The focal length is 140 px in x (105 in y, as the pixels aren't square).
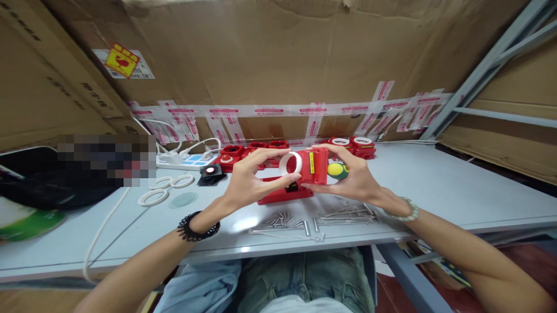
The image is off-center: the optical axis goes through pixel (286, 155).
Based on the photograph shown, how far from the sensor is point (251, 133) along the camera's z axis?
0.486 m

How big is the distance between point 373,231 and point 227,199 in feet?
0.846

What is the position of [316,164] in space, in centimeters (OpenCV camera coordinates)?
(4.2, 1.6, 19.3)

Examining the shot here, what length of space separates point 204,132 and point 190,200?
0.294 meters

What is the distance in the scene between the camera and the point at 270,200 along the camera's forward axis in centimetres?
30.5

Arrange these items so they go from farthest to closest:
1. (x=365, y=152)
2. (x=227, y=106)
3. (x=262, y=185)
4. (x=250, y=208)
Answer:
1. (x=365, y=152)
2. (x=227, y=106)
3. (x=250, y=208)
4. (x=262, y=185)

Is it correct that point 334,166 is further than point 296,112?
No

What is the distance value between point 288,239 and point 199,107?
1.587ft

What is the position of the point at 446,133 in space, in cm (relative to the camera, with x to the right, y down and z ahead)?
(61.1, -10.9, 52.5)

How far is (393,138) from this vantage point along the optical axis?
0.572 meters

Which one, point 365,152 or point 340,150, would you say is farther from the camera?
point 365,152

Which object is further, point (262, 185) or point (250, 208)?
point (250, 208)

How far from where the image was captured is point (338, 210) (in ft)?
0.920

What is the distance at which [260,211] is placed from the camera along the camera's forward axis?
28.1 cm

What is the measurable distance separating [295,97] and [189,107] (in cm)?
31.2

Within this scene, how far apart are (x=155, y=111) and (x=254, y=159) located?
46.3 cm

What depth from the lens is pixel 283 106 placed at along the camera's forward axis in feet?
1.317

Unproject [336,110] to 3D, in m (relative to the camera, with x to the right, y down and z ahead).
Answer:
(0.153, -0.184, 0.424)

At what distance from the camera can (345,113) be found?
43.5 centimetres

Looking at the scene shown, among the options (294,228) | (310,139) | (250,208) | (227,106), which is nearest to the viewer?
(294,228)

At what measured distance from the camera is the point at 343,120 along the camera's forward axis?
461 mm

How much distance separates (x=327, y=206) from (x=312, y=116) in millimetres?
335

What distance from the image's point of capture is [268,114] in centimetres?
41.7
